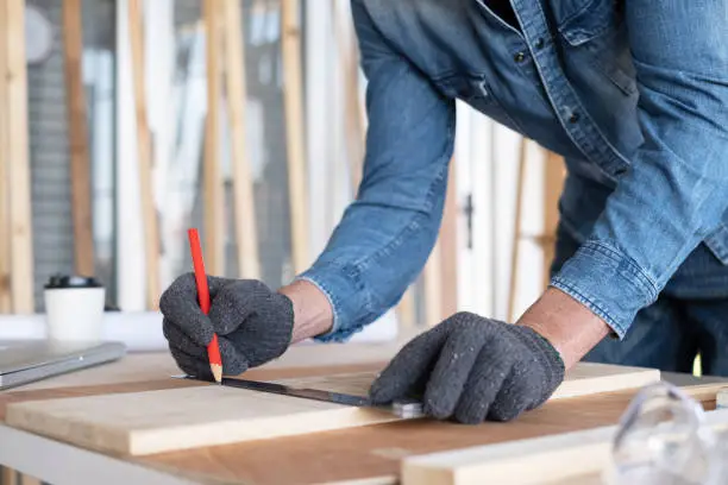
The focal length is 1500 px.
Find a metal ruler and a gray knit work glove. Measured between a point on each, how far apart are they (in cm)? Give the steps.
Metal ruler: pixel (325, 396), depth ≈ 154.6 cm
Gray knit work glove: pixel (472, 371), depth ≈ 143.7 cm
Gap in the image plane ≈ 14.8 cm
Depth gap = 154.6 - 143.7 = 10.9 cm
Total distance = √(gap in the image plane² + depth gap²) = √(14.8² + 10.9²) = 18.4 cm
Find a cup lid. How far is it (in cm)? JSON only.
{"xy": [71, 282], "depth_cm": 222.4}
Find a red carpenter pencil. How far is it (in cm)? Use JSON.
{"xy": [205, 302], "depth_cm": 170.5}
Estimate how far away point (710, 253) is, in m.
2.049
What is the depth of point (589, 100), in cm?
201.1
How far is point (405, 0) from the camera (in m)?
2.089
